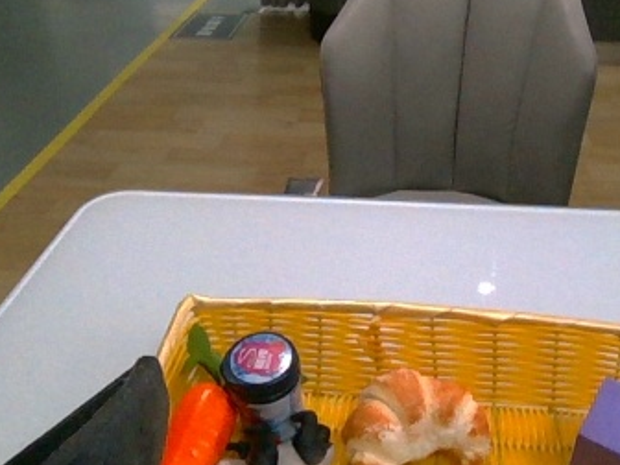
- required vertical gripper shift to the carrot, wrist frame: Down: 26 cm.
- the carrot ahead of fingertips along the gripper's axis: 25 cm.
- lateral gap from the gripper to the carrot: Left: 12 cm.
